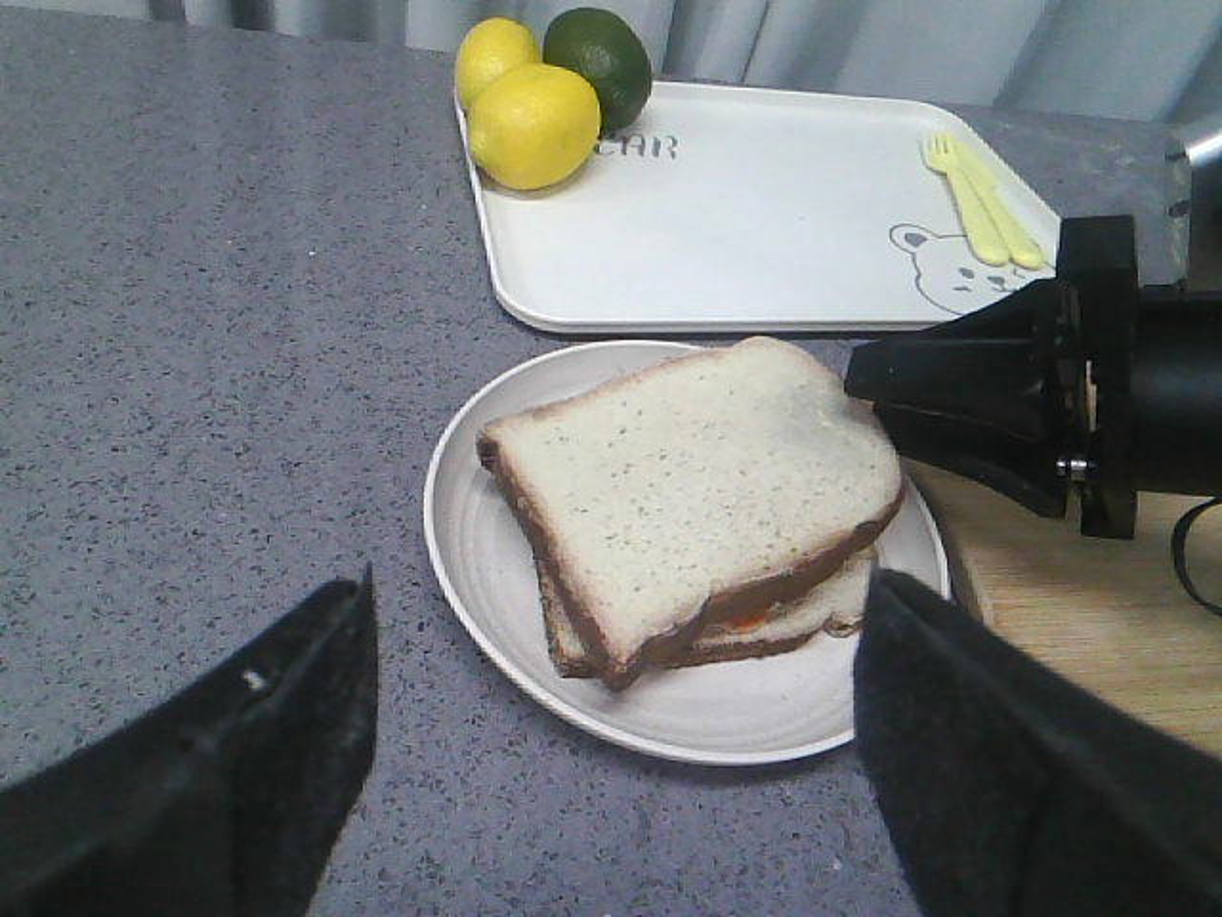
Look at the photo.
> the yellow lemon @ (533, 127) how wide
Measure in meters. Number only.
0.076
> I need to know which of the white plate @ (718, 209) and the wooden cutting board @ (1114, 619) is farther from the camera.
white plate
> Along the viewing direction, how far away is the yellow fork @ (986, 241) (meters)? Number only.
0.582
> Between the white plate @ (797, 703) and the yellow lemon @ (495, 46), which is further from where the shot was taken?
yellow lemon
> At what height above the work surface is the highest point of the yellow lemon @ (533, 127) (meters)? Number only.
0.060
